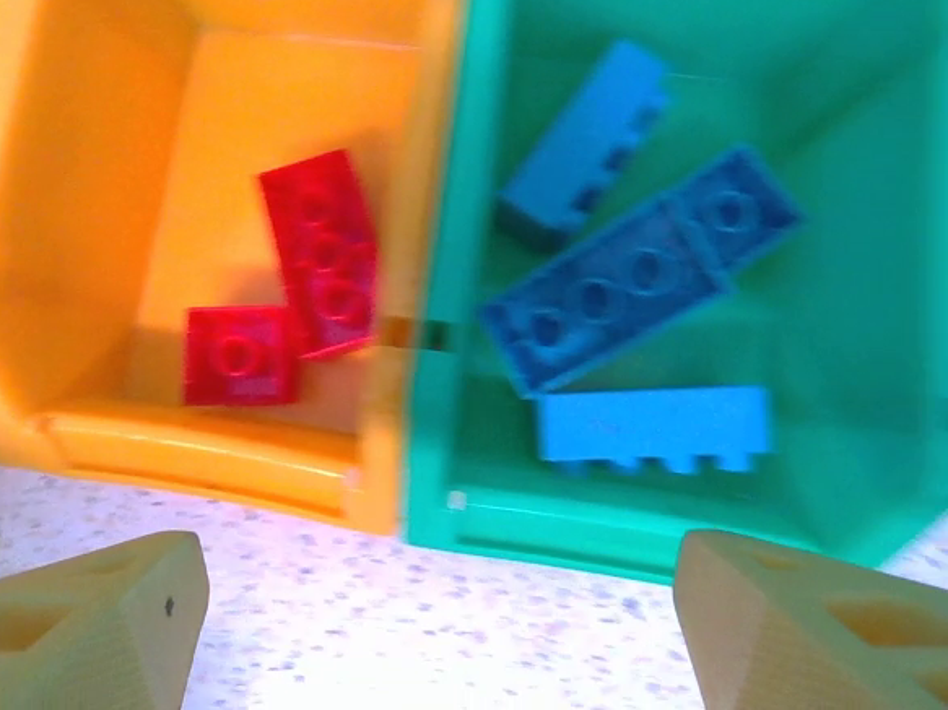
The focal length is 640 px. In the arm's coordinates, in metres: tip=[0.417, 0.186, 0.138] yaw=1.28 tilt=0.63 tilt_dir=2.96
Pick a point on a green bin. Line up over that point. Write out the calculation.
Green bin: pixel (818, 28)
Spot straight below the gripper: (461, 505)
Offset right in the picture ≈ 0.102 m
Offset up in the picture ≈ 0.130 m
Picture right, in the arm's axes = (cos(yaw), sin(yaw)) = (cos(1.28), sin(1.28)) = (0.287, 0.958)
Picture up, in the arm's axes = (-sin(yaw), cos(yaw)) = (-0.958, 0.287)
Move = offset right * picture right + offset up * picture up = 0.102 * (0.287, 0.958) + 0.130 * (-0.958, 0.287) = (-0.095, 0.135) m
New position = tip + move = (0.417, 0.186) + (-0.095, 0.135) = (0.322, 0.321) m
Distance to move = sqrt((-0.095)^2 + 0.135^2) = 0.165 m
Lined up already (within 0.02 m)? 0.165 >= 0.02, so no
